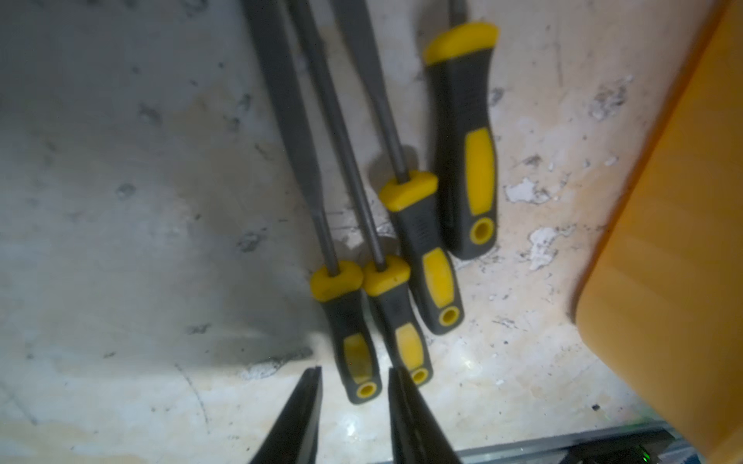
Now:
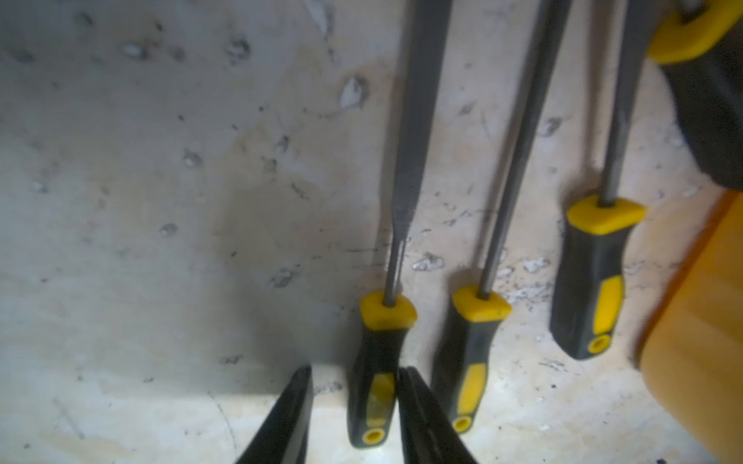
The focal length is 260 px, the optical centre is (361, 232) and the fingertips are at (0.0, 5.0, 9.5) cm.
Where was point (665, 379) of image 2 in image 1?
[595, 330]
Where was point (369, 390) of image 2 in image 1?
[344, 352]
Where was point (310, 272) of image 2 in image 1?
[278, 235]
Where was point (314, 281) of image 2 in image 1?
[282, 245]
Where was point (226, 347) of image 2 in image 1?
[193, 316]
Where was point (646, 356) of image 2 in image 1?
[579, 310]
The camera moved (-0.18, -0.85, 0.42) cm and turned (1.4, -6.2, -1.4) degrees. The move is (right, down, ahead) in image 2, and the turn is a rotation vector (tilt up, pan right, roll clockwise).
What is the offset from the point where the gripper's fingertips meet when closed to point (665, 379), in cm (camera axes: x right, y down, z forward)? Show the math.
Same point in image 1: (595, 330)
Lens distortion: small, but non-square pixels can throw off triangulation
Depth by eye: about 10.9 cm
Right of the camera: about 12.8 cm
Down from the camera: about 5.8 cm
From the fingertips = (right, down, depth) - fingertips = (12.8, 5.8, 10.9) - (0.0, 5.0, 9.5) = (12.8, 0.8, 1.4) cm
Between the fingers? no
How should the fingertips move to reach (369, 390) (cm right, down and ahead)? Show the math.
Same point in image 1: (344, 352)
Lens distortion: small
Corrected for the turn = (344, 352) rotated by (-1.4, 6.2, 1.4) degrees = (369, 359)
Shift in y = 359 - 390 = -31 px
Pixels from centre = 359 - 232 = 127 px
Depth = (focal length * move down - pixels from centre * move ahead) / shift = (260 * (-0.85) - 127 * 0.42) / (-31) = (-221 - 53.34) / (-31) = -274.34 / (-31) = 8.8 cm
Right of the camera: about 0.3 cm
Down from the camera: about 5.0 cm
From the fingertips = (right, down, depth) - fingertips = (0.3, 5.0, 8.8) - (0.0, 5.0, 9.5) = (0.3, 0.0, -0.7) cm
Between the fingers? yes
